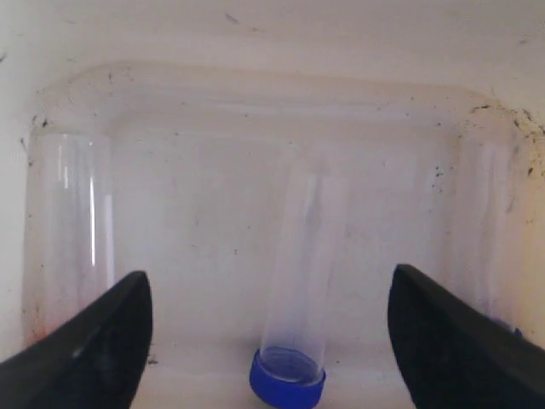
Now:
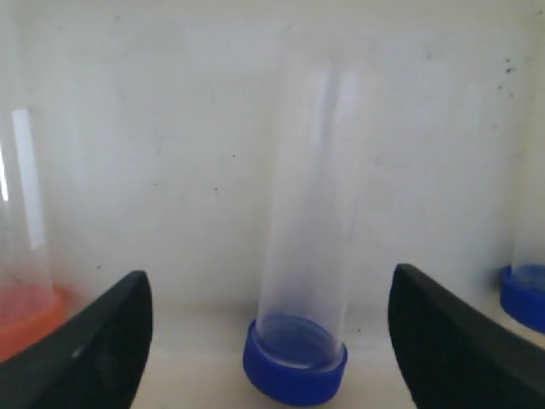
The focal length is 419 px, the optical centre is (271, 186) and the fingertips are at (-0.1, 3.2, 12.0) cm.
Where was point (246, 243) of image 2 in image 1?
[254, 291]
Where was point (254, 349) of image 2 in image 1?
[258, 368]
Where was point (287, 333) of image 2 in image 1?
[282, 359]
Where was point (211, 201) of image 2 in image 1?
[231, 260]
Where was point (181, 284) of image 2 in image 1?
[204, 321]
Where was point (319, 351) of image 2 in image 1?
[305, 371]
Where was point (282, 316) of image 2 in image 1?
[278, 347]
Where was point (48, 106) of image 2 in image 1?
[126, 192]
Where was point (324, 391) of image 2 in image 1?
[308, 400]
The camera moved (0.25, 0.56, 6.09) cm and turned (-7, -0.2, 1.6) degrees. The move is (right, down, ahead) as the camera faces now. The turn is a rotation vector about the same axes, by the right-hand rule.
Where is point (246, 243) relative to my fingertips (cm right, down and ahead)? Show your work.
Match in image 1: (254, 291)
Lens distortion: small
With the camera's turn undone = (254, 291) rotated by (7, 0.2, -1.6) degrees = (258, 238)
Shift in x = 258 − 246 = 12 px
Pixels from centre = 258 − 271 = -13 px
Depth = (focal length × move right − pixels from centre × move ahead) / shift = (419 × 0.25 − (-13) × 6.09) / 12 = (104.75 − (-79.17)) / 12 = 183.92 / 12 = 15.3 cm
Right of the camera = (x − centre x) × depth / focal length = (246 − 271) × 15.3 / 419 = -0.9 cm
Down from the camera = (y − centre y) × depth / focal length = (243 − 186) × 15.3 / 419 = 2.1 cm
Offset = (right, down, depth) − fingertips = (-0.9, 2.1, 15.3) − (-0.1, 3.2, 12.0) = (-0.8, -1.1, 3.3) cm
Is that point where the fingertips would close? no
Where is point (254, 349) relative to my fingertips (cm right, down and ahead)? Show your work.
Match in image 1: (258, 368)
Lens distortion: small
With the camera's turn undone = (258, 368) rotated by (7, 0.2, -1.6) degrees = (264, 310)
Shift in y = 310 − 349 = -39 px
Pixels from centre = 310 − 186 = 124 px
Depth = (focal length × move down − pixels from centre × move ahead) / shift = (419 × 0.56 − 124 × 6.09) / (-39) = (234.64 − 755.16) / (-39) = -520.52 / (-39) = 13.3 cm
Right of the camera = (x − centre x) × depth / focal length = (254 − 271) × 13.3 / 419 = -0.5 cm
Down from the camera = (y − centre y) × depth / focal length = (349 − 186) × 13.3 / 419 = 5.2 cm
Offset = (right, down, depth) − fingertips = (-0.5, 5.2, 13.3) − (-0.1, 3.2, 12.0) = (-0.4, 2.0, 1.3) cm
Is that point where the fingertips would close? no
